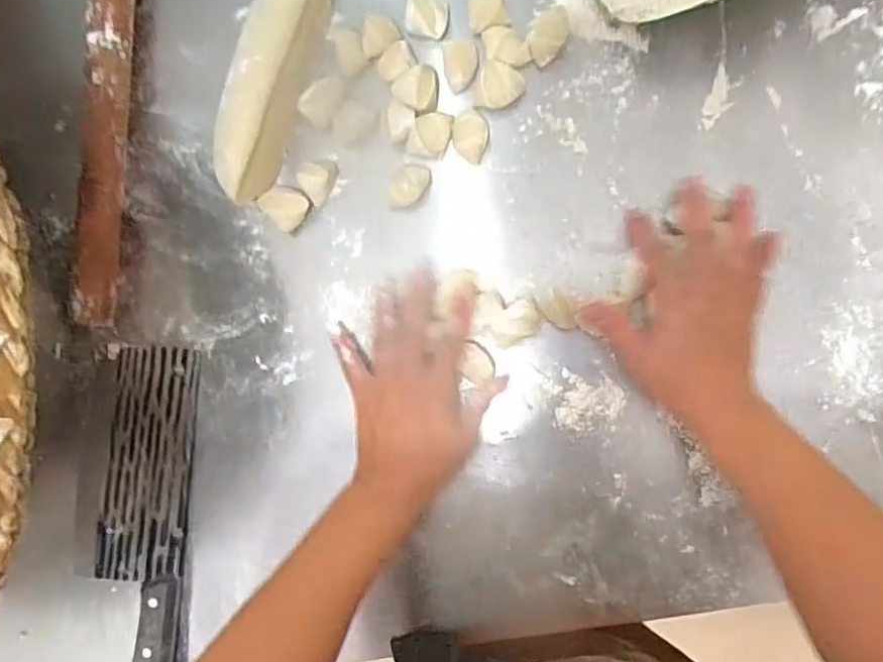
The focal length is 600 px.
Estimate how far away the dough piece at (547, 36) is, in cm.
43.6
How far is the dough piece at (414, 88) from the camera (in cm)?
43.6
